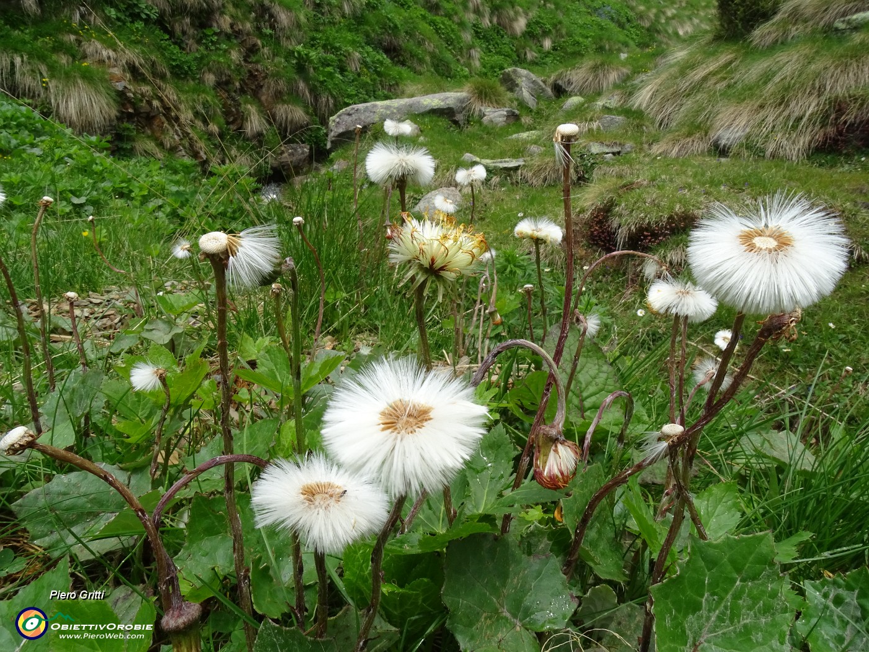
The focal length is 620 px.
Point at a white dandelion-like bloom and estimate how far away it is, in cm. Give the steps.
Location: (404, 426)
Edges: (324, 417), (482, 433)
Size in pixels = √((482 − 324)² + (433 − 417)²) = 159 px
True size ≈ 4.2 cm
Depth = focal length × true size ÷ size in pixels = 620 × 4.2 ÷ 159 = 16.4 cm
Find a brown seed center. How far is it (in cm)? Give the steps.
Location: (766, 239)
Edges: (738, 239), (792, 239)
Size in pixels = 792 − 738 = 54 px
True size ≈ 1.7 cm
Depth = focal length × true size ÷ size in pixels = 620 × 1.7 ÷ 54 = 19.5 cm
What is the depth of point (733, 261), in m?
0.18
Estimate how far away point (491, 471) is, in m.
0.23
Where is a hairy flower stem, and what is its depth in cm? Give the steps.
Location: (297, 358)
Edges: (290, 259), (301, 454)
Size in pixels = √((301 − 290)² + (454 − 259)²) = 195 px
True size ≈ 6.6 cm
Depth = focal length × true size ÷ size in pixels = 620 × 6.6 ÷ 195 = 21.0 cm
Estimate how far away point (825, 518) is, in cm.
28.5
